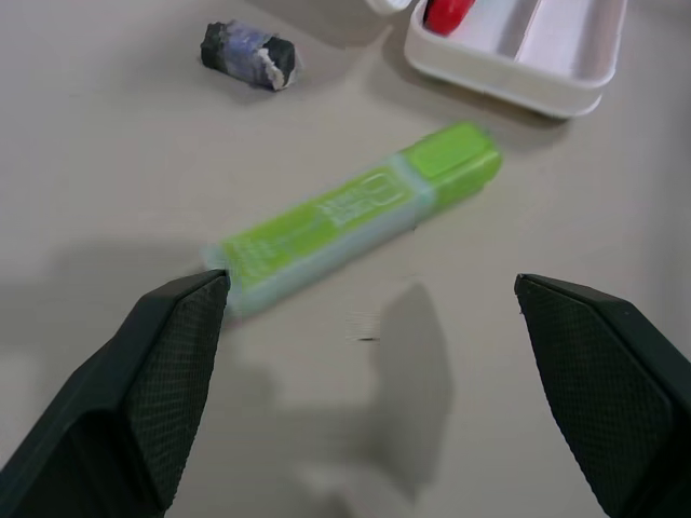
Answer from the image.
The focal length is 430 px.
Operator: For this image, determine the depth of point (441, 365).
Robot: ~126 mm
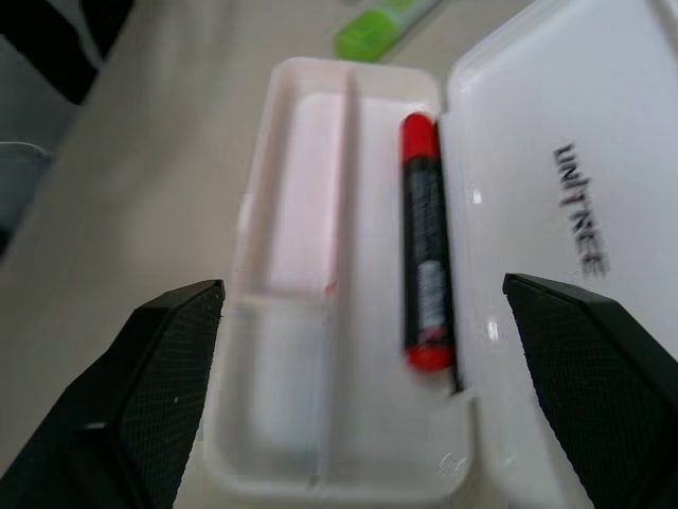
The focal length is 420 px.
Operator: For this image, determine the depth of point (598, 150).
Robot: ~133 mm
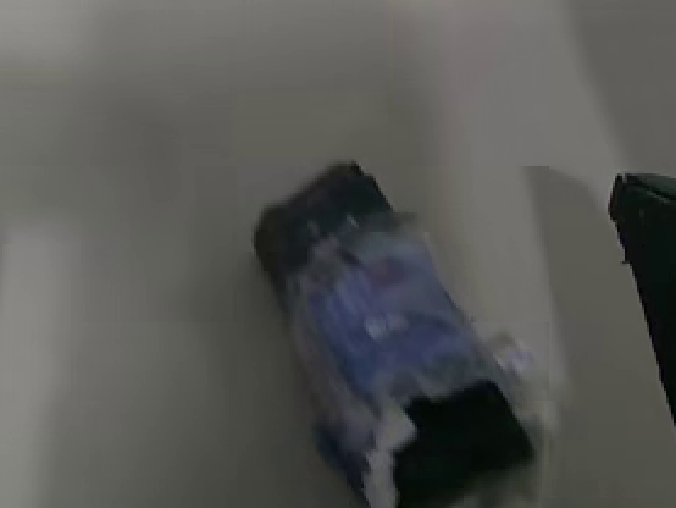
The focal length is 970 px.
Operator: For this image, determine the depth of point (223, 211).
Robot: ~117 mm
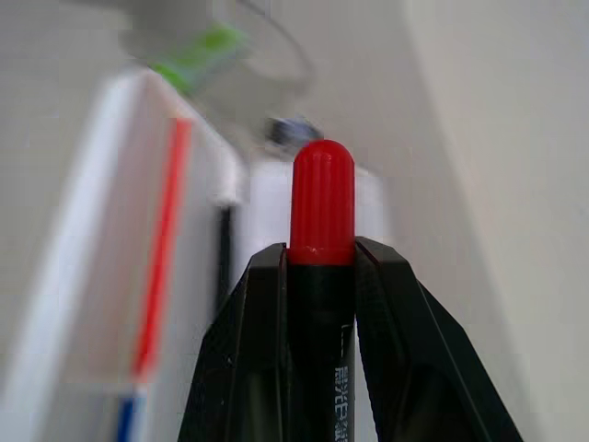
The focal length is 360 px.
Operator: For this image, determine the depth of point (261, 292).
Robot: ~72 mm
